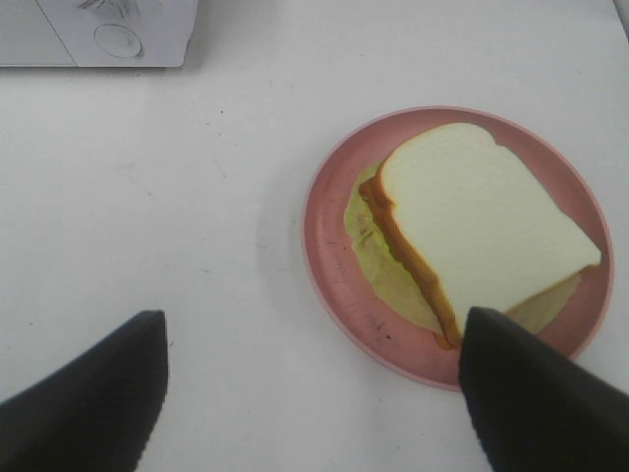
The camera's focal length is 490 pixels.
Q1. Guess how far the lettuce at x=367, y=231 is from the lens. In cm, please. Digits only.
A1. 33.9

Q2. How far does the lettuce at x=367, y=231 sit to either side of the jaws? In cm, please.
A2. right 4.1

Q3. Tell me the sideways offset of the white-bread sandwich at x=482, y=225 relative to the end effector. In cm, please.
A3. right 10.9

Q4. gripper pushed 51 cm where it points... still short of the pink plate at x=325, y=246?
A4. No.

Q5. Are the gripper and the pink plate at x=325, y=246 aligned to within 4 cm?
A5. No.

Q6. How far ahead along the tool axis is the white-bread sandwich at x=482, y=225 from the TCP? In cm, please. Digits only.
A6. 18.4

